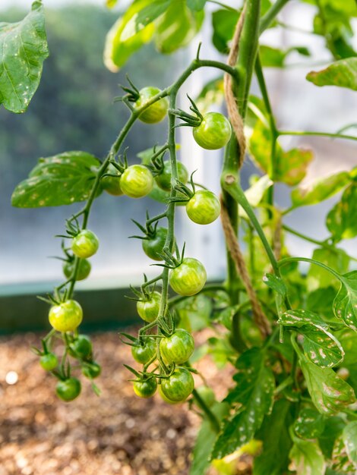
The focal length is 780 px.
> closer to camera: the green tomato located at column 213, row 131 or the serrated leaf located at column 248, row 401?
green tomato
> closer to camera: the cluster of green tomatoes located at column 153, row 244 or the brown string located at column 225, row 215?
cluster of green tomatoes
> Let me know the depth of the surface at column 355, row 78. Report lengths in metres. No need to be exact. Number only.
0.60
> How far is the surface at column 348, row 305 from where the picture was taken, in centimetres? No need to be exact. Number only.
53
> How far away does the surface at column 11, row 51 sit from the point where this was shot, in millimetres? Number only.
547
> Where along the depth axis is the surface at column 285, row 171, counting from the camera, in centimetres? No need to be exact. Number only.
77
